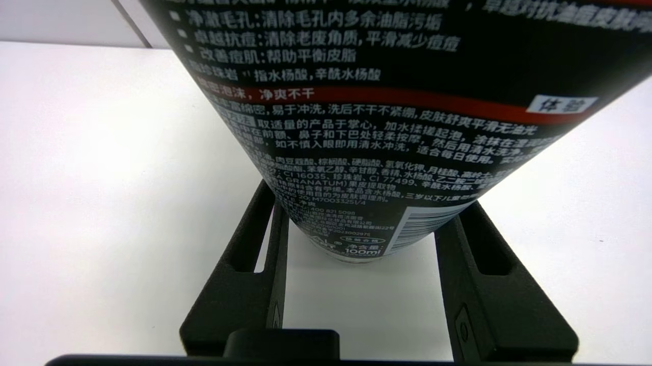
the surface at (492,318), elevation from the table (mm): 72
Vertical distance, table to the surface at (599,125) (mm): 0
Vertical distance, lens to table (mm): 151
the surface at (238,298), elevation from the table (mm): 69
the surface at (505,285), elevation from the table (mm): 67
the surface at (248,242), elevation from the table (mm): 55
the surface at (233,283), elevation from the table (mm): 66
